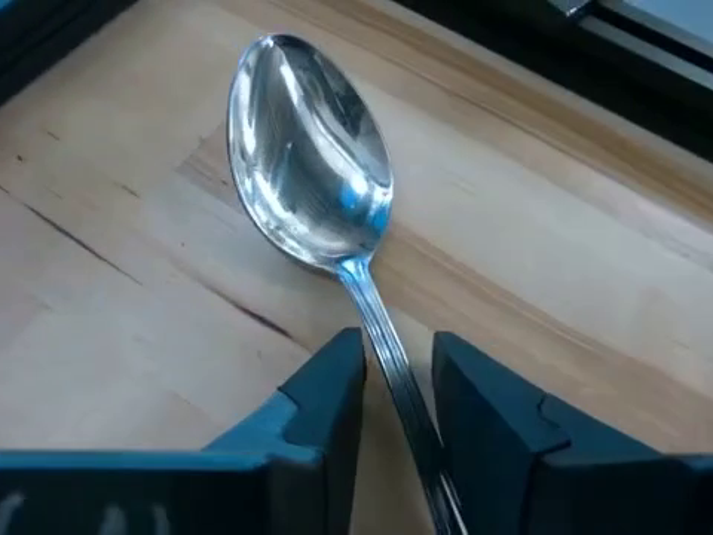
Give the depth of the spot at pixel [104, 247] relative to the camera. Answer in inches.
4.6
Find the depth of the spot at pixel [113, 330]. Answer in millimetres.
109
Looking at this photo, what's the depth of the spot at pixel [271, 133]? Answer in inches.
4.5
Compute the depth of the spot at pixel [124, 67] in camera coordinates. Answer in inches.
5.4
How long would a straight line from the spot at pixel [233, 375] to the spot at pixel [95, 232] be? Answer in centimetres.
5.0
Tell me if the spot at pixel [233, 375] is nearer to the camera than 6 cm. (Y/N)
N
